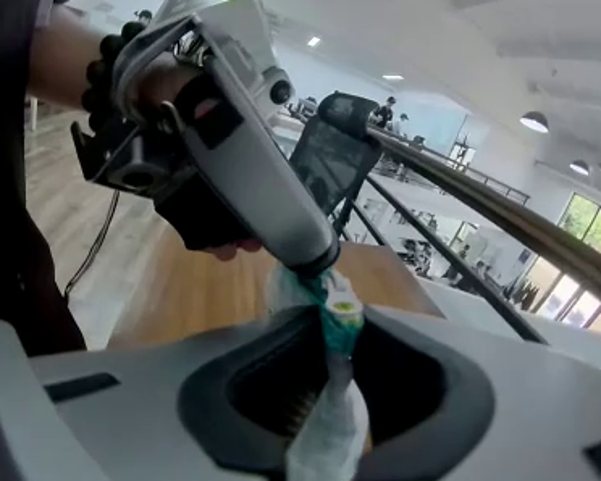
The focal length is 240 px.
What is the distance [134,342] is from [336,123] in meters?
1.04

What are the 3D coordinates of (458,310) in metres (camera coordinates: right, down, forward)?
(1.424, 0.722, 2.009)

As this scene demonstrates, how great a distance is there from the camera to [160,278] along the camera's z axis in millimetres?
394

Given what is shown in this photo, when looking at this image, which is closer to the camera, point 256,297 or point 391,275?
point 256,297

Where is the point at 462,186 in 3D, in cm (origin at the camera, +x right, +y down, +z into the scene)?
(46.4, -13.9, 58.9)

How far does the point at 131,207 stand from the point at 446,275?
297.05 inches

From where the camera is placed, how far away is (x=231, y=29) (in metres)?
0.10

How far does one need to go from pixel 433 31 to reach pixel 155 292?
5.33 meters

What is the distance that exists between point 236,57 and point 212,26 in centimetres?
2.1

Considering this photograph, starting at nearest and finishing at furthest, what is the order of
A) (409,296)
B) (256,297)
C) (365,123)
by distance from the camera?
1. (256,297)
2. (409,296)
3. (365,123)

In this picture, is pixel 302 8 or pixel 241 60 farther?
pixel 302 8

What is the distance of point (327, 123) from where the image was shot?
106.2 centimetres

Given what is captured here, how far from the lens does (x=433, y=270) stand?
651.0 centimetres

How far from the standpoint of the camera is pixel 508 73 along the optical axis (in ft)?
10.62

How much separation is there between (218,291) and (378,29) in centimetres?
479.5

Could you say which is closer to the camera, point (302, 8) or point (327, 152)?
point (327, 152)

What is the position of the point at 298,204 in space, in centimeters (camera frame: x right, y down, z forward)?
(-0.1, -1.3, 8.8)

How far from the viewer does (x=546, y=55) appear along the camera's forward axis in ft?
6.62

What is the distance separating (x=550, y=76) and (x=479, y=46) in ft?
5.39

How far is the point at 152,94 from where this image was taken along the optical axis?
99mm

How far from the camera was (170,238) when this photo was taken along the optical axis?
478mm

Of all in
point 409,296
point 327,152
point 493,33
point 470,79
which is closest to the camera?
point 409,296

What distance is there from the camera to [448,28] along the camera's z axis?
284.7cm
